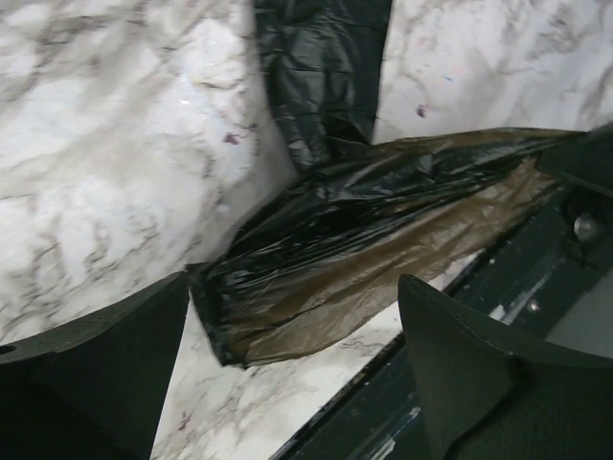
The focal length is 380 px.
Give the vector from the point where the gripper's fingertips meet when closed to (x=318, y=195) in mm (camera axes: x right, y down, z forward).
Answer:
(12, -40, 57)

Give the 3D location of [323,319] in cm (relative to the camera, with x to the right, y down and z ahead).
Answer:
(0.8, 5.1, 22.4)

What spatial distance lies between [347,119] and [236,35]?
0.300ft

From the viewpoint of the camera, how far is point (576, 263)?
390mm

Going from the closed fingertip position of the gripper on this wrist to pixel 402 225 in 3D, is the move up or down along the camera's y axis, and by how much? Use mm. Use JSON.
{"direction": "up", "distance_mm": 24}

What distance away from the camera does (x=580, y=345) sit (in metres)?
0.42

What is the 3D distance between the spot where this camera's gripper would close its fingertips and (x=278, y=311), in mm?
70

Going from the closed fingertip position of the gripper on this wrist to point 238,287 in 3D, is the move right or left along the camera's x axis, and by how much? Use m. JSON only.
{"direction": "left", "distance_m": 0.034}

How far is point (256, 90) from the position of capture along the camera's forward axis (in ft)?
0.81

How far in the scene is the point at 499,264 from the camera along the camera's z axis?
35.4 cm

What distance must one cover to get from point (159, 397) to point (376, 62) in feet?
0.84

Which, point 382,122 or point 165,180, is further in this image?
point 382,122

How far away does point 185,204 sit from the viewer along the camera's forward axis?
24.2cm

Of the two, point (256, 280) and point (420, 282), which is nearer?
point (420, 282)

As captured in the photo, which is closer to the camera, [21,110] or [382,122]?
[21,110]

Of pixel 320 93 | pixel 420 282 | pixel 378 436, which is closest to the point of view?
pixel 420 282

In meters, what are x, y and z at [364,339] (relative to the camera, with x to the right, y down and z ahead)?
(0.045, 0.087, 0.310)

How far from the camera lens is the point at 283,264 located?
215 mm

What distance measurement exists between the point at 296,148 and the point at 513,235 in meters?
0.23

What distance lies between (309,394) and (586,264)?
0.33m

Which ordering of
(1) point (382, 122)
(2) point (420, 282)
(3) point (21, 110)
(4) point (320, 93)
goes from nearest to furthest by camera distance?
(2) point (420, 282)
(3) point (21, 110)
(4) point (320, 93)
(1) point (382, 122)

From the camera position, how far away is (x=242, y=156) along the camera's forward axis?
25.0cm

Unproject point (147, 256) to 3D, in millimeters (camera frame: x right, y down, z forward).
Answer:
(-104, 14, 238)

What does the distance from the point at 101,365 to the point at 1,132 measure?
0.19 metres

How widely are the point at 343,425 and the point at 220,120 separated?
26.2cm

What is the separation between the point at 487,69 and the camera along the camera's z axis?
31.3 cm

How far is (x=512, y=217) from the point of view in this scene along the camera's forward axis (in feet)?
0.81
